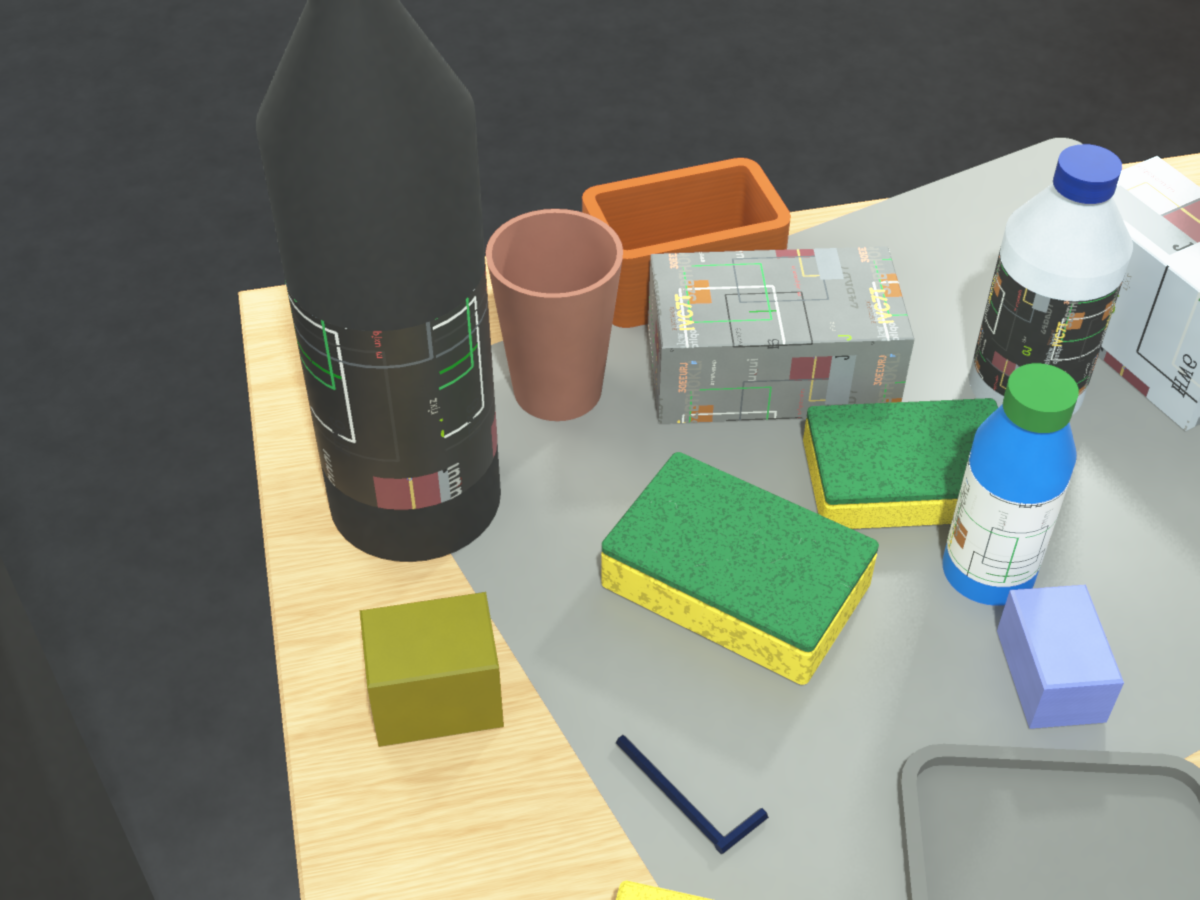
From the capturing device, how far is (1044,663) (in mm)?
680

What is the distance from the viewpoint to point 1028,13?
102.22 inches

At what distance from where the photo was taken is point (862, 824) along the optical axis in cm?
66.4

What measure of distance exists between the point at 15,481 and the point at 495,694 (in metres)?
1.371

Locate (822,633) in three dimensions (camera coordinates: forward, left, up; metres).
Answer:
(0.694, -0.100, -0.083)

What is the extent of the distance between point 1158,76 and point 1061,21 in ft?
0.666

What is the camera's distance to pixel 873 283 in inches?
32.22

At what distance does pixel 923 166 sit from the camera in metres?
2.307

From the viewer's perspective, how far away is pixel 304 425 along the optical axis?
826mm

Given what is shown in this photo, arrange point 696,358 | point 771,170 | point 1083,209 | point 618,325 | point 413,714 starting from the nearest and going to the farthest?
point 413,714, point 1083,209, point 696,358, point 618,325, point 771,170

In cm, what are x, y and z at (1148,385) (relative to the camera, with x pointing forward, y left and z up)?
(83.5, -29.7, 3.5)

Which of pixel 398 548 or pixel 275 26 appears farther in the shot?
pixel 275 26

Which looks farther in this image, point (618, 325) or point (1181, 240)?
point (618, 325)

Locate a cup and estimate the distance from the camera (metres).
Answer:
(558, 324), 0.765 metres

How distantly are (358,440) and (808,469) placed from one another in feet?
0.795

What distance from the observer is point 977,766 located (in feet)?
2.231

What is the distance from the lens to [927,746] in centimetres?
67.9

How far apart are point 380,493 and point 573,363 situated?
0.129 metres

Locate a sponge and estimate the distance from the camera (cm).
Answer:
[739,566], 71.9 cm
